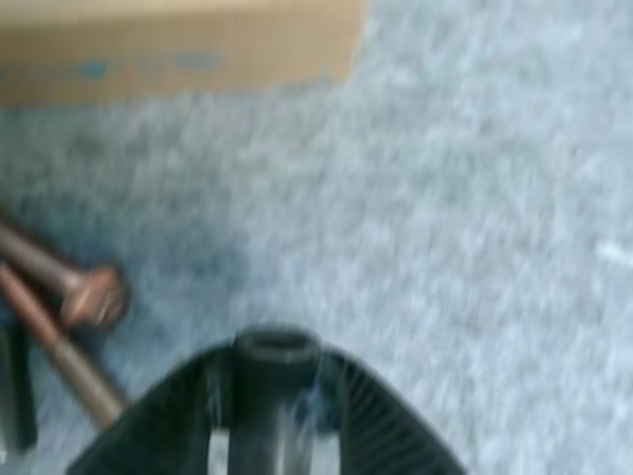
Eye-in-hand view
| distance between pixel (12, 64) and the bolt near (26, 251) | 5.0 centimetres. |
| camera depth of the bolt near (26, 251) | 14.4 centimetres. |
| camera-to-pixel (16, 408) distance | 14.0 centimetres. |
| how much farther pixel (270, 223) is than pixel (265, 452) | 4.1 centimetres. |
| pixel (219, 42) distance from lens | 11.5 centimetres. |
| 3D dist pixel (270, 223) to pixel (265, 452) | 6.4 centimetres. |
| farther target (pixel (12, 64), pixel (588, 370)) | Pixel (588, 370). |
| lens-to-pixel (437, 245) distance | 15.2 centimetres. |
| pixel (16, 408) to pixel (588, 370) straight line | 15.3 centimetres. |
